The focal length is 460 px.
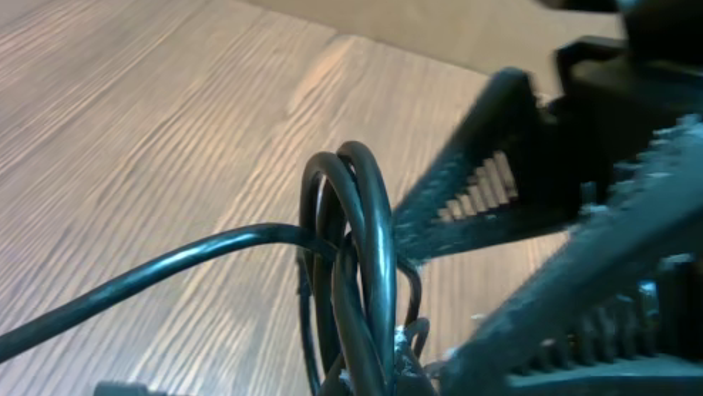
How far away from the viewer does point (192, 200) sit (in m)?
0.48

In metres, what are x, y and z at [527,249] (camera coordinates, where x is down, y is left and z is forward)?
(0.059, -0.199, 0.509)

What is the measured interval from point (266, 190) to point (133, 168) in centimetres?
13.7

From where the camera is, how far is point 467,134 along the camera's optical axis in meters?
0.15

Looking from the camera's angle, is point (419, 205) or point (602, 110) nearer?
point (602, 110)

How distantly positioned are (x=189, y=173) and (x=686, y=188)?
1.588 feet

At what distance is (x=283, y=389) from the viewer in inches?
14.44

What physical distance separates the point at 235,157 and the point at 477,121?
0.42 m

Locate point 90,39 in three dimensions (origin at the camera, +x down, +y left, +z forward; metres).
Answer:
(-0.210, 0.345, 0.637)

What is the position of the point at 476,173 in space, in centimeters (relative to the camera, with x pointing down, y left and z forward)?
(-0.9, -4.3, 15.8)

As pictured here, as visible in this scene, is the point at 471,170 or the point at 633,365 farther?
the point at 471,170

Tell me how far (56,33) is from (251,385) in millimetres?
543

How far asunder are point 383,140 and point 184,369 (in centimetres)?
35.7

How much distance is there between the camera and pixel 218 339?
15.22 inches

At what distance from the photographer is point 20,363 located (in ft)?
1.15

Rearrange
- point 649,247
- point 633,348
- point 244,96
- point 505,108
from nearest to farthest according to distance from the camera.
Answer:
point 649,247 → point 633,348 → point 505,108 → point 244,96

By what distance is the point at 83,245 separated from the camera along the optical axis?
42.6 cm

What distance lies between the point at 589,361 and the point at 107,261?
16.31 inches

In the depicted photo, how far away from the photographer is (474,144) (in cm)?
15.4

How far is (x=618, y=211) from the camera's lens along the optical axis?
90mm

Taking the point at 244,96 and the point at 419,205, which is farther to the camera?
the point at 244,96

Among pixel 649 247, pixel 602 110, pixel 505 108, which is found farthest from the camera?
pixel 505 108

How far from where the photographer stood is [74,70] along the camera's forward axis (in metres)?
0.59
